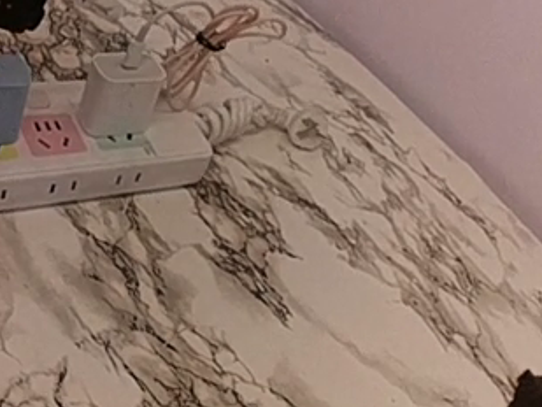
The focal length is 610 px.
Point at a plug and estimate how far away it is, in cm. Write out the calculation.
Pixel: (125, 85)
Endpoints: (112, 136), (131, 56)
Span in the image = sqrt((131 - 112)^2 + (136 - 56)^2) = 82 px
Physical span: about 5.0 cm
Distance from the camera = focal length * physical span / span in the image = 610 * 5.0 / 82 = 37.2 cm
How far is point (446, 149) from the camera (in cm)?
58.5
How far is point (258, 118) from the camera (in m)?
0.49
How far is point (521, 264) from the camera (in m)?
0.48
